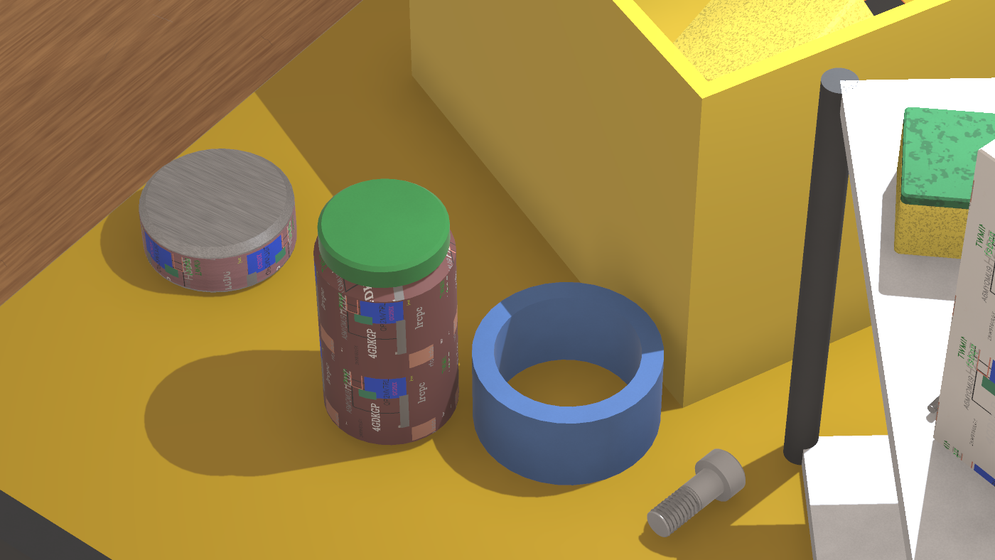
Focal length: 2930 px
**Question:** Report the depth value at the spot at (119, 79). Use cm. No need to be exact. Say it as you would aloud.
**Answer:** Two hundred ninety-four centimetres.

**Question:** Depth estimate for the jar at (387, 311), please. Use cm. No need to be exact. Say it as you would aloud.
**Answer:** One hundred forty-four centimetres.

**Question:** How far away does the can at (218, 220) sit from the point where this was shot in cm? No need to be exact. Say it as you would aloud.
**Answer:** One hundred fifty-nine centimetres.

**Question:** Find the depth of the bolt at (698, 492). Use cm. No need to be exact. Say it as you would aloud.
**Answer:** One hundred forty-seven centimetres.

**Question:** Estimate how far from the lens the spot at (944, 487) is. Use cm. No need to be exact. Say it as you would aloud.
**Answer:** One hundred sixteen centimetres.

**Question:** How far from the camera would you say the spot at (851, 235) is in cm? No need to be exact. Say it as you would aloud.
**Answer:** One hundred fifty-two centimetres.

